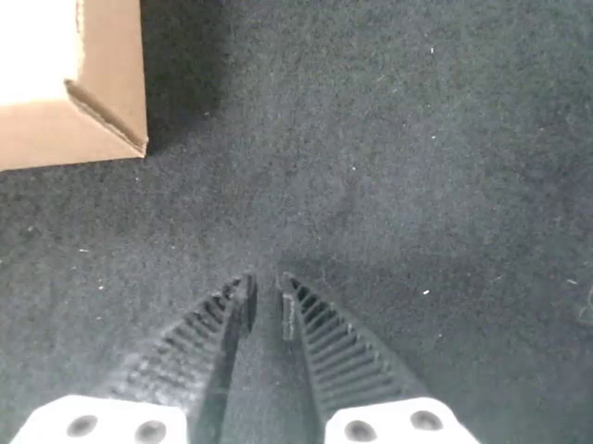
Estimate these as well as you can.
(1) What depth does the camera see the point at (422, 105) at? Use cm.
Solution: 14.8 cm
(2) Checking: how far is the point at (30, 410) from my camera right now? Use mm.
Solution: 138 mm
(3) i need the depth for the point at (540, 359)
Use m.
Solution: 0.140 m
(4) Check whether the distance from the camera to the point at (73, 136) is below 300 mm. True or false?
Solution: True
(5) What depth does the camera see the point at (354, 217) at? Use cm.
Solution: 14.5 cm
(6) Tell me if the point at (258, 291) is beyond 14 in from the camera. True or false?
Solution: False
